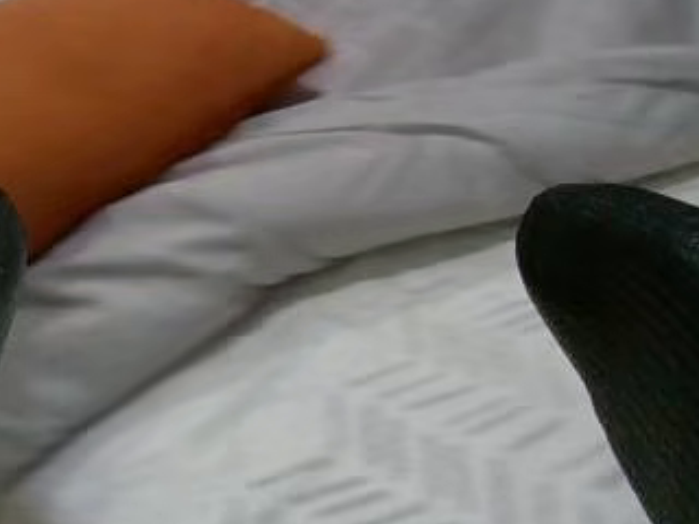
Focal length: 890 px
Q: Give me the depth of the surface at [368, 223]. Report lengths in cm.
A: 47.4 cm.
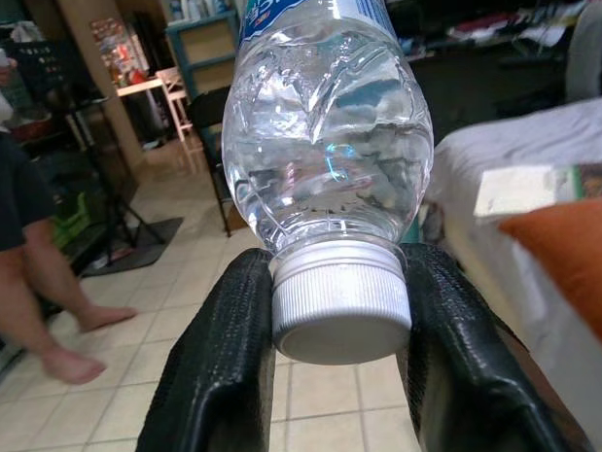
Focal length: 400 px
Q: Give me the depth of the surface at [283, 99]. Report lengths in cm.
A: 10.6 cm.
